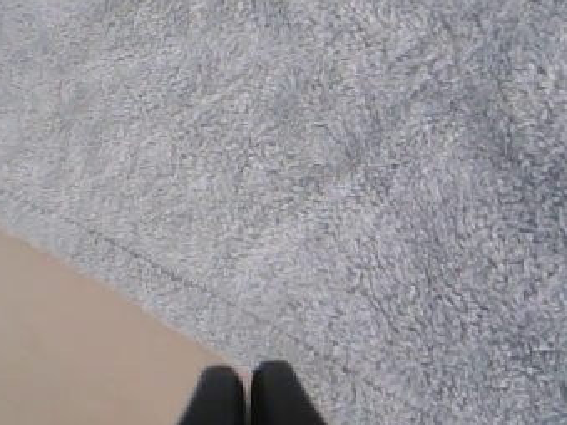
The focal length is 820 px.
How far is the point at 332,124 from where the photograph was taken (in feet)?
0.664

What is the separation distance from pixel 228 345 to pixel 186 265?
26 millimetres

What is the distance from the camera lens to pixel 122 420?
243mm

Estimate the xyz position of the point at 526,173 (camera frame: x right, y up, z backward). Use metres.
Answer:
(0.050, 0.008, -0.173)

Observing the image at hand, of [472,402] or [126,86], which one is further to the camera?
[126,86]

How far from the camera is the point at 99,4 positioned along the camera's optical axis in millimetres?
249

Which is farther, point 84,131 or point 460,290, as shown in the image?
point 84,131

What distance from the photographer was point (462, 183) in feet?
0.596

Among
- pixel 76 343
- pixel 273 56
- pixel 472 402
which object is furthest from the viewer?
pixel 76 343

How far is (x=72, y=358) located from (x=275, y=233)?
0.090 m

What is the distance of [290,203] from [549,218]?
0.064 metres

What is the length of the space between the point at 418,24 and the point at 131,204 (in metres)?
0.099

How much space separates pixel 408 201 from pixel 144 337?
0.306ft

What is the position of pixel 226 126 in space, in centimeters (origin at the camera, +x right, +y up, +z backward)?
(-1.5, 2.3, -22.1)

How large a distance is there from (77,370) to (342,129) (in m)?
0.118

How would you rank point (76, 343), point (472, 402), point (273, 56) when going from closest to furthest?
point (472, 402) → point (273, 56) → point (76, 343)

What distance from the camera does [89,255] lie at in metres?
0.251

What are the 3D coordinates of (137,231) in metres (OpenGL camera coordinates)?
(-0.042, -0.006, -0.238)

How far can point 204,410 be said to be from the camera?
3.92 inches

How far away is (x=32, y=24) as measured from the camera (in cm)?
26.5

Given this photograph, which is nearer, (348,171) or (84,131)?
(348,171)

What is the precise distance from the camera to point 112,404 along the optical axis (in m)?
0.246

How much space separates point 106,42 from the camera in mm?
247
